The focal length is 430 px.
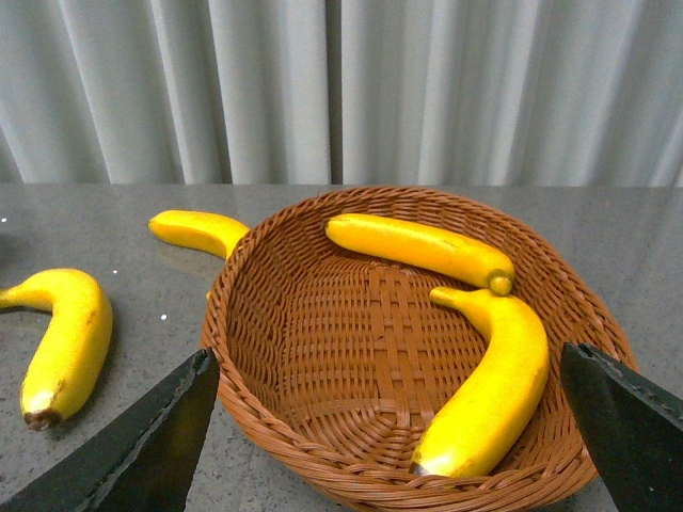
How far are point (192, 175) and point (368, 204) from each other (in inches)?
13.62

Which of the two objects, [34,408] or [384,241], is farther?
[384,241]

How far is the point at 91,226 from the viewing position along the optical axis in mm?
523

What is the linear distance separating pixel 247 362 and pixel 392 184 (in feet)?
1.542

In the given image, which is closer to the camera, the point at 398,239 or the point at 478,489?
the point at 478,489

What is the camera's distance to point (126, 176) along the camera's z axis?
25.75 inches

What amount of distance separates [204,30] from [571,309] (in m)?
0.565

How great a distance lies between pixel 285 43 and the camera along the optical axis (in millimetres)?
568

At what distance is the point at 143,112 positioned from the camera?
2.044 feet

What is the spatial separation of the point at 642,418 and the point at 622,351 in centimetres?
18.8

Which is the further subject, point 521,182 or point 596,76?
point 521,182

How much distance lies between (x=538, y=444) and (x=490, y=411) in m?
0.036

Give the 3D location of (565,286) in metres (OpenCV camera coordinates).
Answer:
(0.154, 0.017, 0.292)

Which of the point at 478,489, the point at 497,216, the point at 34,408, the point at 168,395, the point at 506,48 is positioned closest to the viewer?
the point at 168,395

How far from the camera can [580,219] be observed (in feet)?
1.756

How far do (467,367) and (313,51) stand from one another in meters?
0.453

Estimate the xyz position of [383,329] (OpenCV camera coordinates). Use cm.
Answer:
(3.2, 5.3, 33.0)

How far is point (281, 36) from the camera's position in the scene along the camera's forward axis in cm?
56.6

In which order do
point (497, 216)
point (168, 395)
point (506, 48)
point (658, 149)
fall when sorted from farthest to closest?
1. point (658, 149)
2. point (506, 48)
3. point (497, 216)
4. point (168, 395)

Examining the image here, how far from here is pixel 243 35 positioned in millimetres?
558

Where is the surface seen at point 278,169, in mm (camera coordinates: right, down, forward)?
(-100, -144, 662)

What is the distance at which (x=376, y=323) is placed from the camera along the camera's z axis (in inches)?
13.26

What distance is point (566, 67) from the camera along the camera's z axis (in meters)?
0.575
